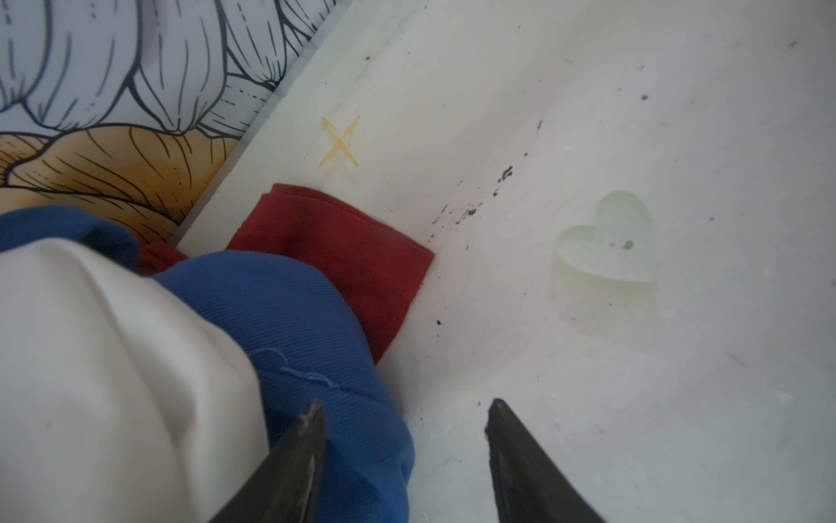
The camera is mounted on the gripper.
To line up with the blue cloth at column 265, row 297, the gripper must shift left.
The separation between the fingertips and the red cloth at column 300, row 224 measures 11.5 centimeters.
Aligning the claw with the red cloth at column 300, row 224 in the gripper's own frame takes 6.0 centimeters to the left and 2.7 centimeters up.
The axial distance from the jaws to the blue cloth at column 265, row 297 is 3.9 centimeters.
